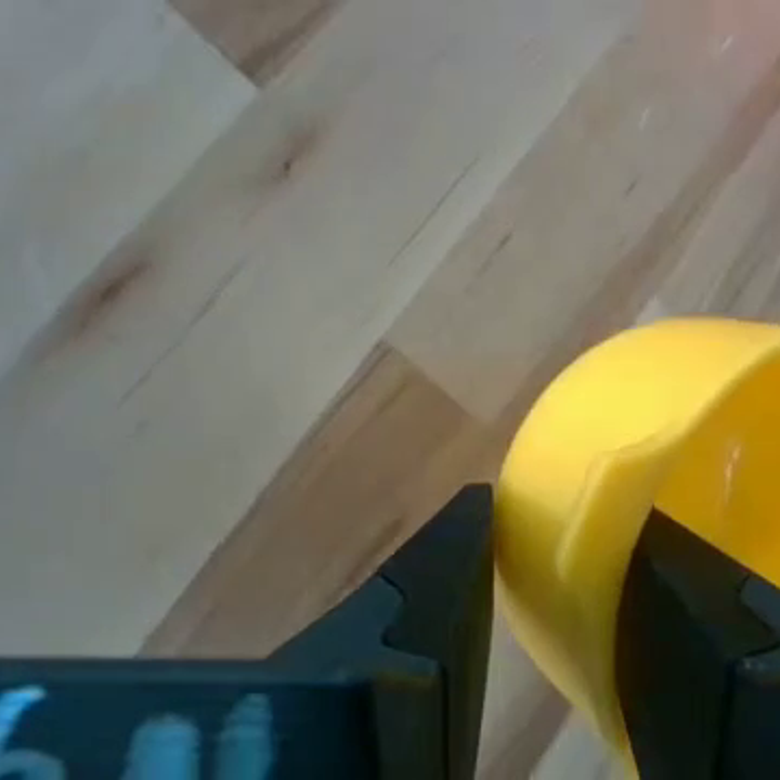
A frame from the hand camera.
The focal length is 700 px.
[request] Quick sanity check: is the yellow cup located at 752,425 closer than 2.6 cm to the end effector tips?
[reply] no
